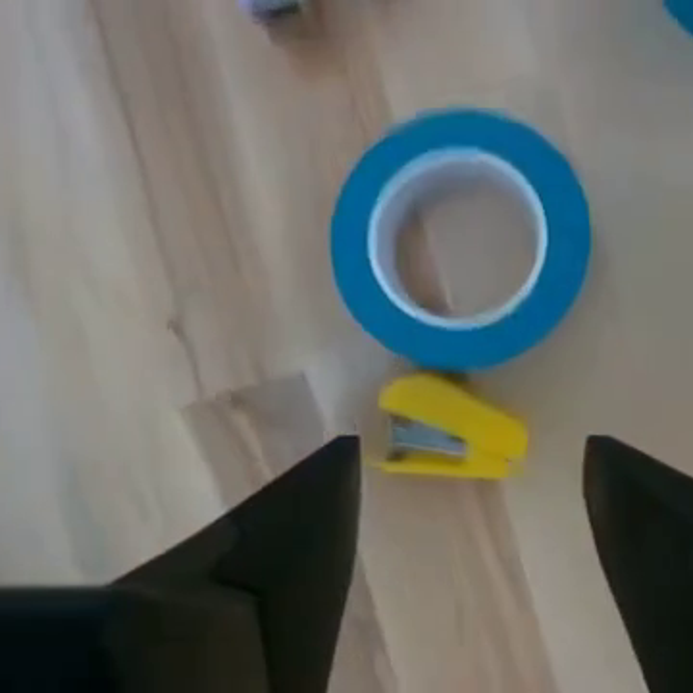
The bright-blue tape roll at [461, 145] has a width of 0.06 m.
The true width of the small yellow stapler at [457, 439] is 0.02 m.
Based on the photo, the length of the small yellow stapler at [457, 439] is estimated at 0.03 m.
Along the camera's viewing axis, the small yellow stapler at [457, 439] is 0.16 m out.
